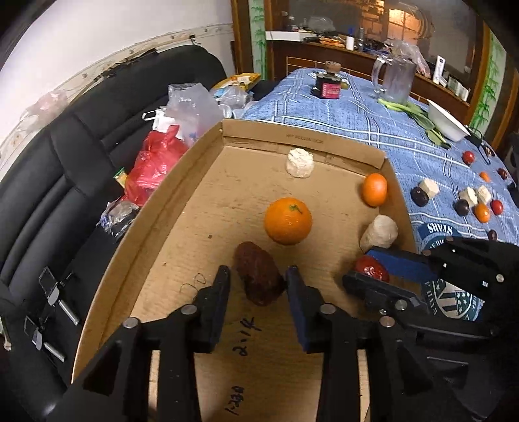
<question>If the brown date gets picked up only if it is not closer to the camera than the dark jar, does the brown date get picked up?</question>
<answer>no</answer>
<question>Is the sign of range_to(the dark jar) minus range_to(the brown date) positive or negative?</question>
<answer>positive</answer>
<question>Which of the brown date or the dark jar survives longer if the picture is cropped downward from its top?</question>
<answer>the brown date</answer>
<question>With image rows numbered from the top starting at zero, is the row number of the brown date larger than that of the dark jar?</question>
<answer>yes</answer>
